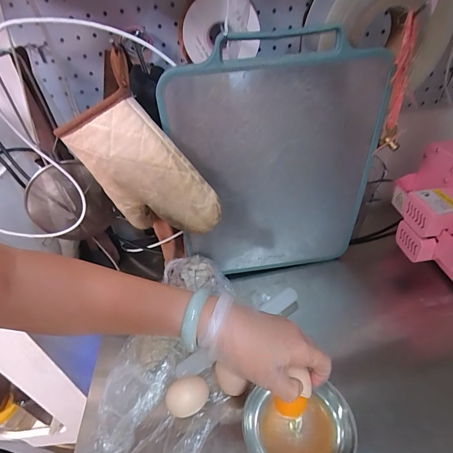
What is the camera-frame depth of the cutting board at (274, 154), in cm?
44.4
